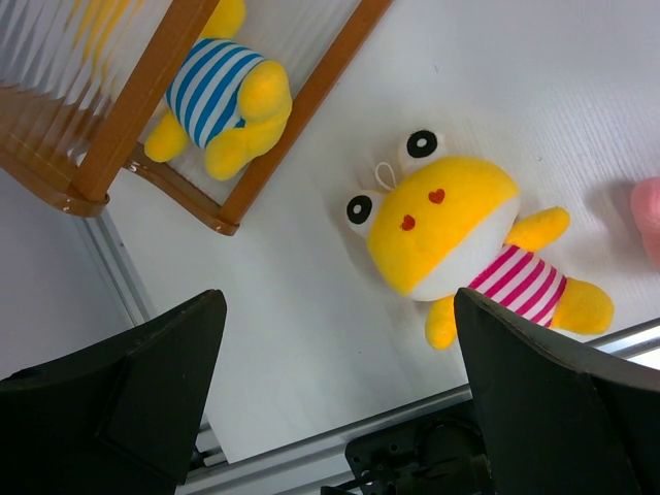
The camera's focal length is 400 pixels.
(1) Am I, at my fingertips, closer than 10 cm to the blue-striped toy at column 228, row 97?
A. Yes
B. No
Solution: B.
